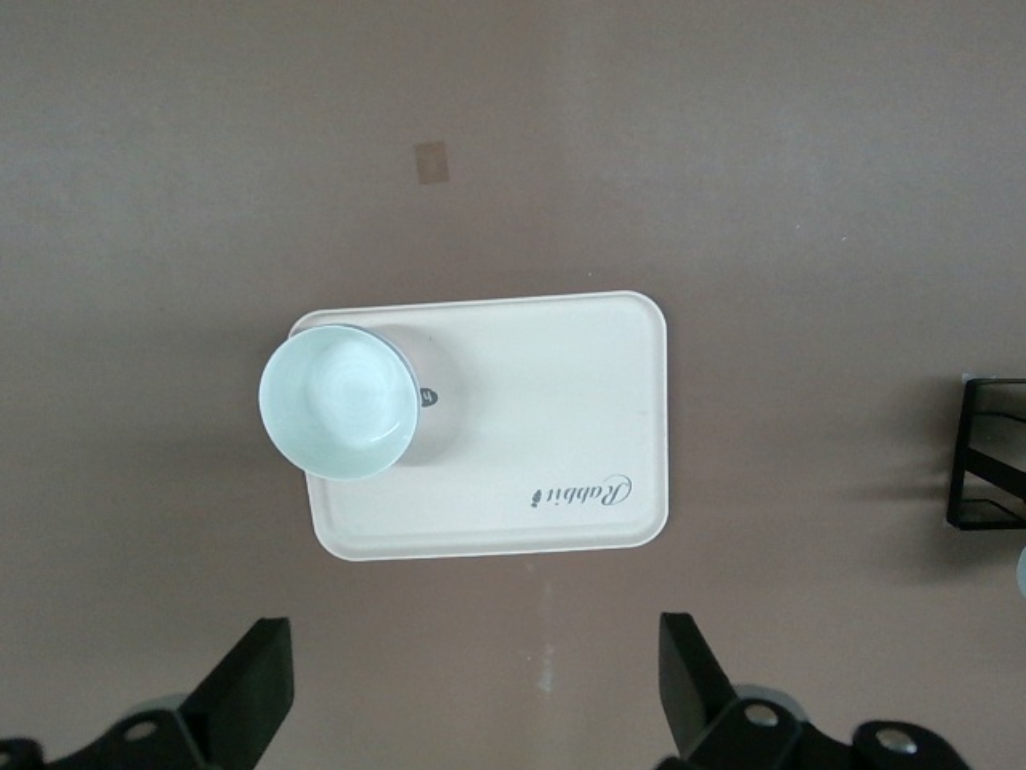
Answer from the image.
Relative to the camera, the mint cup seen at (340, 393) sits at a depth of 49.8 cm.
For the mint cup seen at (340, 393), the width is 11.7 cm.
